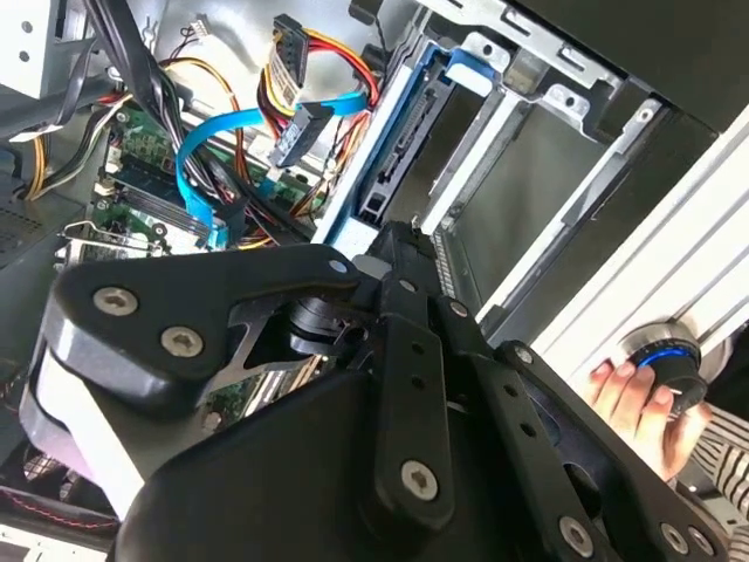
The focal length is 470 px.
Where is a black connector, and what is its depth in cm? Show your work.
Pixel: (310, 120)
Edge pixels: (279, 166), (321, 104)
Apparent size = √((321 - 279)² + (166 - 104)²) = 75 px
Actual size ≈ 2.4 cm
Distance from the camera = focal length · actual size / apparent size = 470 · 2.4 / 75 = 15.0 cm
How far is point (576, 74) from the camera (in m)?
0.152
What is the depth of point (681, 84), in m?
0.148
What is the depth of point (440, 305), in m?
0.126
